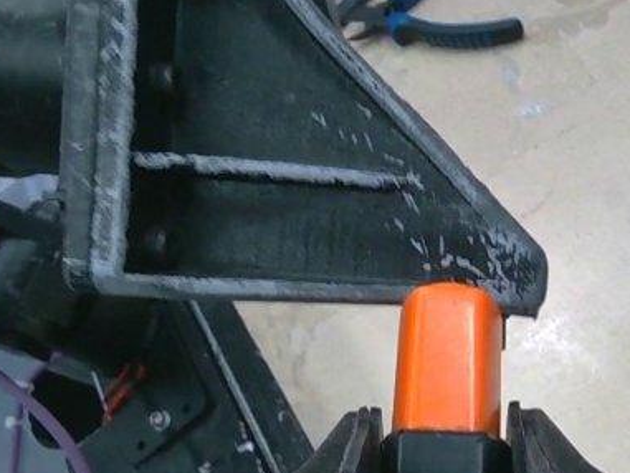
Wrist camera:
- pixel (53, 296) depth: 46 cm
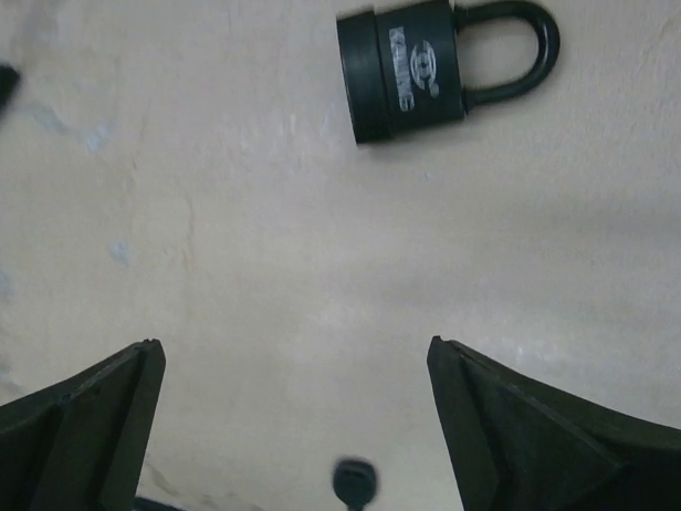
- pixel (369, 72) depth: 20 cm
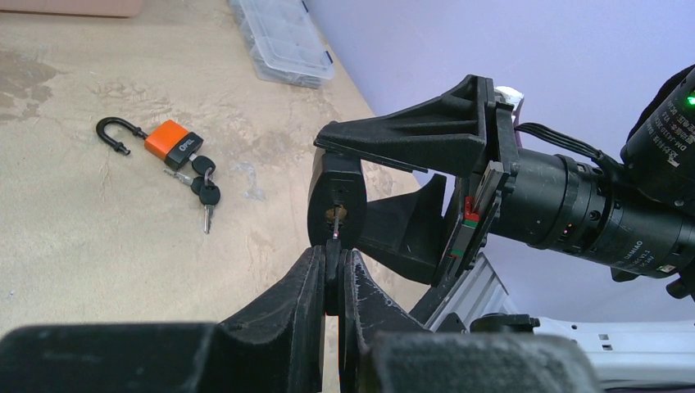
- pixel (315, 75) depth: 57 cm
